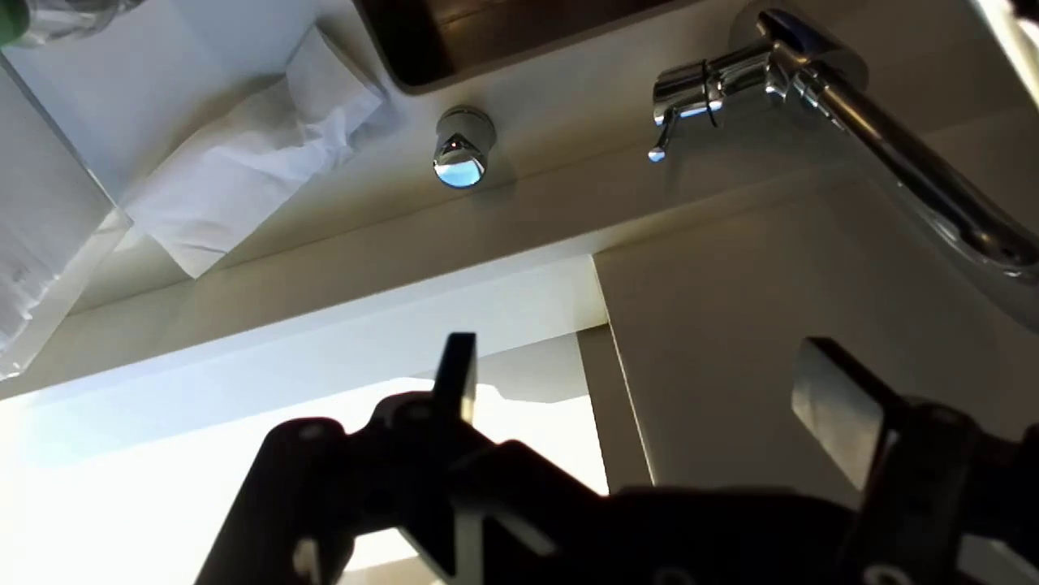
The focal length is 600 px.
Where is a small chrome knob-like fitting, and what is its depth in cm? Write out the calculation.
Pixel: (467, 136)
Opposite edges: (437, 145), (489, 149)
Size in pixels = √((489 − 437)² + (149 − 145)²) = 52 px
Physical size ≈ 4.0 cm
Distance = focal length × physical size ÷ size in pixels = 600 × 4.0 ÷ 52 = 46.2 cm
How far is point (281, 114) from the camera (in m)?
0.440
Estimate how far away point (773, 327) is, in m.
0.359
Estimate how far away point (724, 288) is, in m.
0.392
